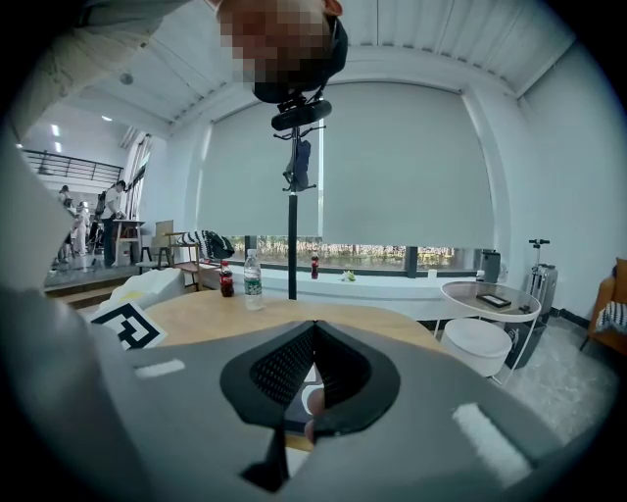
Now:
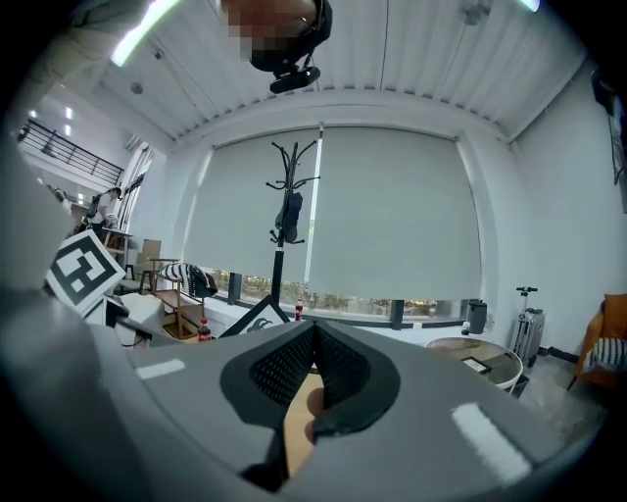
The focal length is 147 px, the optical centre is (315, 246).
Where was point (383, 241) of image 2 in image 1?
[393, 189]
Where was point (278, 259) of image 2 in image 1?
[292, 203]
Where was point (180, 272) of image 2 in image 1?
[197, 236]
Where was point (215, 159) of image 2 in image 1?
[215, 133]
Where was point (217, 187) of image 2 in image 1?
[221, 158]
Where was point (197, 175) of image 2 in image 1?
[200, 150]
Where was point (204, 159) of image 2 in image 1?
[204, 135]
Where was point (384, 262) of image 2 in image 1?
[396, 210]
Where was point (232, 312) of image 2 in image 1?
[249, 273]
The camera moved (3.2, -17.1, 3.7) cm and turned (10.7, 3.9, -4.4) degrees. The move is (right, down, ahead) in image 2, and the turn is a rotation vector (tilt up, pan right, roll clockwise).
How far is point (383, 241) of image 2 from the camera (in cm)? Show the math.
Same point in image 1: (393, 189)
Lens distortion: too large to triangulate
Depth by eye ≈ 119.3 cm
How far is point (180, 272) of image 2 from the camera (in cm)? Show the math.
Same point in image 1: (197, 236)
Lens distortion: too large to triangulate
Depth by eye ≈ 90.8 cm
